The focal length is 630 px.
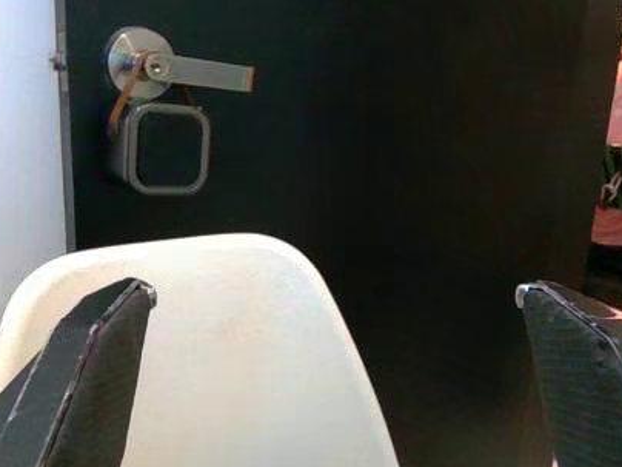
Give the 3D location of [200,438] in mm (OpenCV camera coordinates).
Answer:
(-70, 129, 400)

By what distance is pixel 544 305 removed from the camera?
0.10m

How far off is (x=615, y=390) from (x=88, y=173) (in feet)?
1.72

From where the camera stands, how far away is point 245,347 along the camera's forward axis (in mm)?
423

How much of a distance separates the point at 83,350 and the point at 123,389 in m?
0.01

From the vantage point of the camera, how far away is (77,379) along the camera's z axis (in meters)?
0.08

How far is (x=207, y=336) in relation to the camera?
0.41 m

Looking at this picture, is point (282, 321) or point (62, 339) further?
point (282, 321)

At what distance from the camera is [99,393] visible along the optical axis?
84mm

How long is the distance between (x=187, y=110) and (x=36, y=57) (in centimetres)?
17.5

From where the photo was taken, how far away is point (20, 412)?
75 millimetres

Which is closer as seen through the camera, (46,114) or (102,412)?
(102,412)

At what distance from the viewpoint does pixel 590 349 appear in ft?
0.28

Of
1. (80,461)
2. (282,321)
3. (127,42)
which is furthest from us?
(127,42)

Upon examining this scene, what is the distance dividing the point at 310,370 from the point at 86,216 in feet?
0.83

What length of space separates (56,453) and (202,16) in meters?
0.55

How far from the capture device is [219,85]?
57.5 centimetres

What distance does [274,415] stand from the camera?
43.1 cm

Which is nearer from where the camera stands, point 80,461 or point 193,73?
point 80,461

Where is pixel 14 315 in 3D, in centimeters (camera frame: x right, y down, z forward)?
(-15.9, 4.4, 33.6)

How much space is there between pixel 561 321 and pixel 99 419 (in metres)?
0.07

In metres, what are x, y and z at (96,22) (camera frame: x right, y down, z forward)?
(-0.181, -0.179, 0.521)

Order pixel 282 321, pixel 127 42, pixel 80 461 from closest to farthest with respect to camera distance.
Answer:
pixel 80 461 < pixel 282 321 < pixel 127 42
